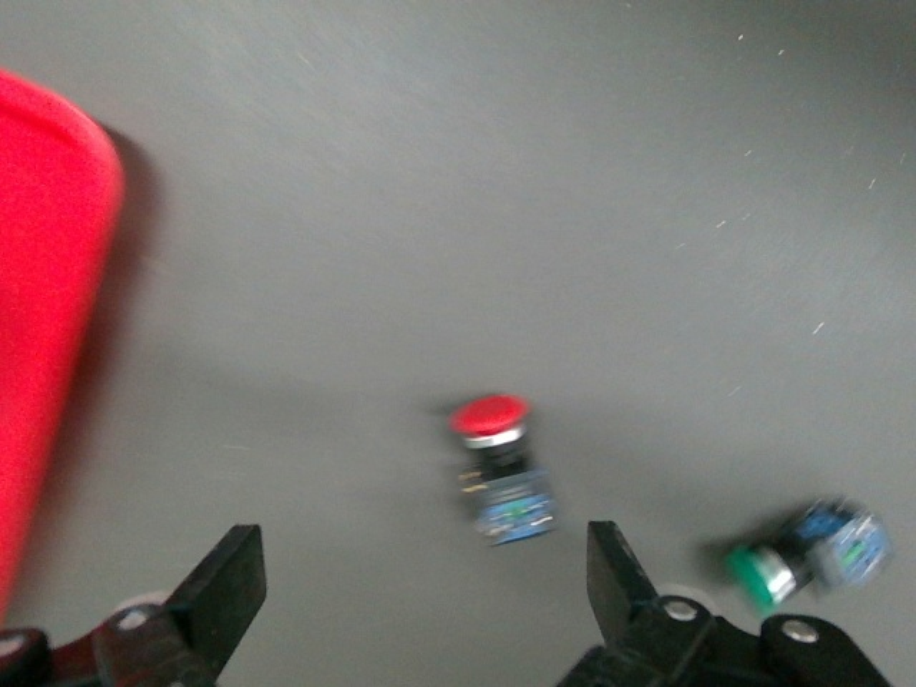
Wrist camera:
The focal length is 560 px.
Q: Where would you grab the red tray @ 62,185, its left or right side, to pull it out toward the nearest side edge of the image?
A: Left.
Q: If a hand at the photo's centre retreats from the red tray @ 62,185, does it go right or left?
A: Right.
